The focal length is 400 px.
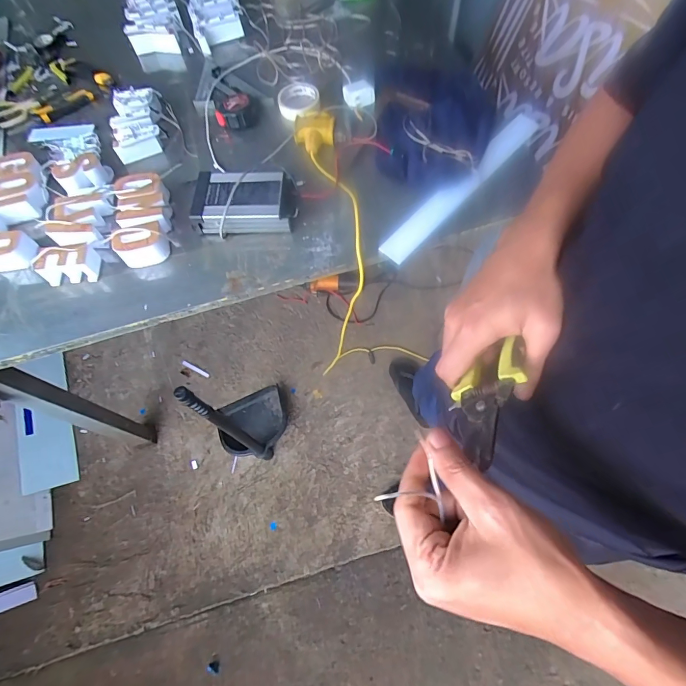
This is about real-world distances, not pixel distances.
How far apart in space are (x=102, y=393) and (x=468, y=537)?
1.571m

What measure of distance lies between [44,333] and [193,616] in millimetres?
933

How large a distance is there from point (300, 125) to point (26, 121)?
0.704 metres

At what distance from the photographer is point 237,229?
29.16 inches

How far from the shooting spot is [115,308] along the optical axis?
2.322ft

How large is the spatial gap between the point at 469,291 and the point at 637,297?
4.87 inches

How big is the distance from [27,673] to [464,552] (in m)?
1.582

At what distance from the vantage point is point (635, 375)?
0.222 meters

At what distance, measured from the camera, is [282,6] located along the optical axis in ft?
3.357

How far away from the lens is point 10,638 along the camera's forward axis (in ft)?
3.873

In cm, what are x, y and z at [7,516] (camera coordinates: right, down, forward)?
(-105.9, 54.8, 124.8)

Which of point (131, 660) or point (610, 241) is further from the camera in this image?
point (131, 660)

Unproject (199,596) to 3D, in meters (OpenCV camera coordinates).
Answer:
(-0.427, 0.752, 1.172)

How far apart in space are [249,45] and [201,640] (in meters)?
1.612

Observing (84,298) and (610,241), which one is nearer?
(610,241)

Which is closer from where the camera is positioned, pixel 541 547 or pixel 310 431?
pixel 541 547

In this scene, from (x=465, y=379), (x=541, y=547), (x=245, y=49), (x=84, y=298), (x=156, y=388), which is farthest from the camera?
(x=156, y=388)

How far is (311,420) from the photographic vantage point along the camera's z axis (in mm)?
1366

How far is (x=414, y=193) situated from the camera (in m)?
0.770

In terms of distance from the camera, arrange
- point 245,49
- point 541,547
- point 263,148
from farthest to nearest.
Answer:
point 245,49, point 263,148, point 541,547

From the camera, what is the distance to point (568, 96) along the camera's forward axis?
4.423 feet

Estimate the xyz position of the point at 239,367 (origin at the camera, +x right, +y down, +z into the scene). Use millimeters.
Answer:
(-387, 92, 1475)

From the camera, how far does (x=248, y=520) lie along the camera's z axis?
1262 millimetres
